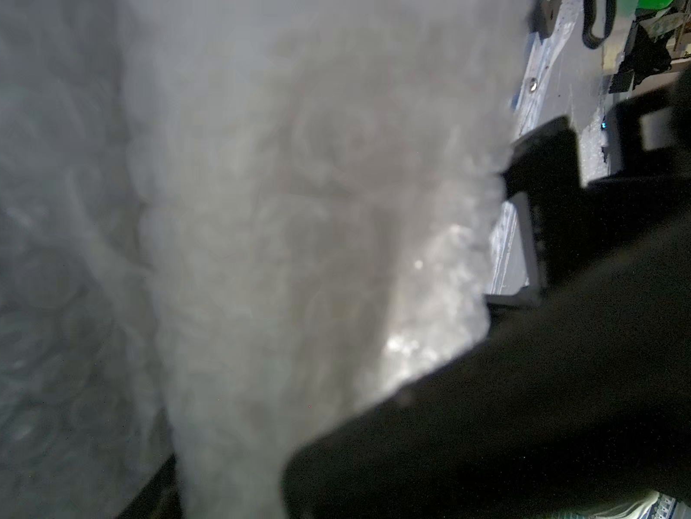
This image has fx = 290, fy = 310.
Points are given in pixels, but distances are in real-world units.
* **spatial distance the spot at (583, 37) to the spot at (457, 438):** 14 in
* **front-most of the spot at (445, 487), the spot at (212, 476):** the spot at (445, 487)
* **the spot at (439, 437) or the spot at (583, 37) nearer camera:** the spot at (439, 437)
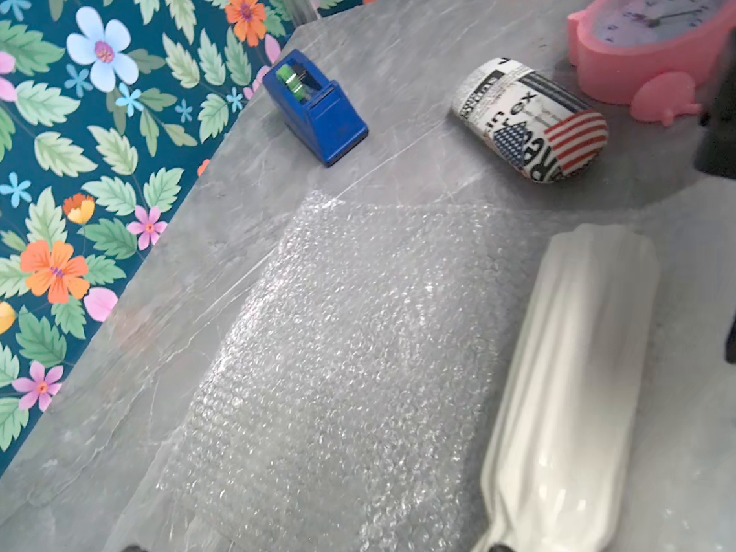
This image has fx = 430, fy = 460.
* **spatial distance the spot at (437, 498) to the spot at (126, 39):** 25 in
* **front-most of the spot at (437, 498), the spot at (282, 175):** the spot at (437, 498)
* **the spot at (197, 44) or the spot at (110, 236) nearer camera:** the spot at (110, 236)
